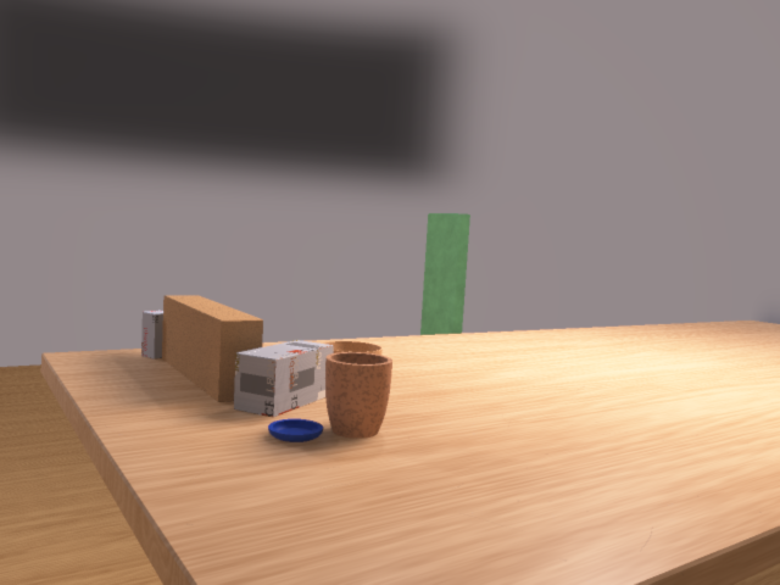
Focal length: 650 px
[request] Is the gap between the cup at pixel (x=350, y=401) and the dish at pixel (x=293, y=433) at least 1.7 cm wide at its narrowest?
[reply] nope
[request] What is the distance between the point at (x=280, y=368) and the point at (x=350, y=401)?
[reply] 10.3 cm
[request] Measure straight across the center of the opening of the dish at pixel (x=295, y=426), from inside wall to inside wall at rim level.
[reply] 4.3 cm
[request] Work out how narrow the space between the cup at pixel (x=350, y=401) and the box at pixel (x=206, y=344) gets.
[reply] 11.9 cm
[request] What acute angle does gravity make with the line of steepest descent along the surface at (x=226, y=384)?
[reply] 0 deg
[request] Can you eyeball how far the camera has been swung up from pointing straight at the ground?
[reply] 85 deg
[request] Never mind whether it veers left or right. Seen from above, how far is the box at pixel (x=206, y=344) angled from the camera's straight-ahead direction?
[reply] 33 deg
